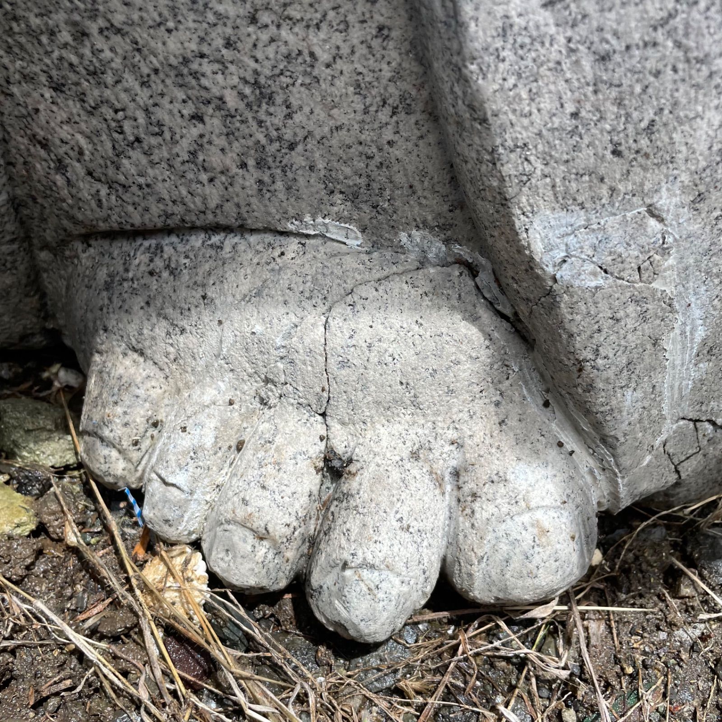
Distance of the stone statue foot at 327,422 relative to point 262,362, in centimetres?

2.9 centimetres

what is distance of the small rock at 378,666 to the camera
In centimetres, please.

36.9 centimetres

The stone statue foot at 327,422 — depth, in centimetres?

36.0 centimetres

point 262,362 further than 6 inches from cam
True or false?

true

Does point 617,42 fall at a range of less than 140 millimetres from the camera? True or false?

false

